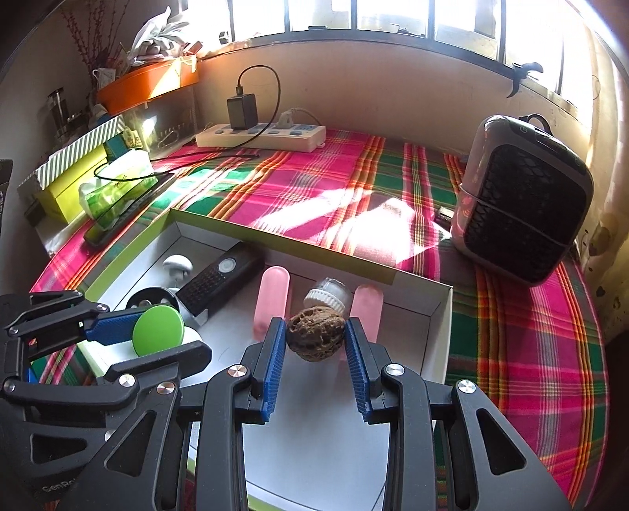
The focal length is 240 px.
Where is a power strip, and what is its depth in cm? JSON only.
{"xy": [302, 137], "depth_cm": 33.0}
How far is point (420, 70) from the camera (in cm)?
29.2
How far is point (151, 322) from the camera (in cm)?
10.2
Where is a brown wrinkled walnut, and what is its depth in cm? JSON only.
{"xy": [315, 332], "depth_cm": 11.3}
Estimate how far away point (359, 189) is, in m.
0.264
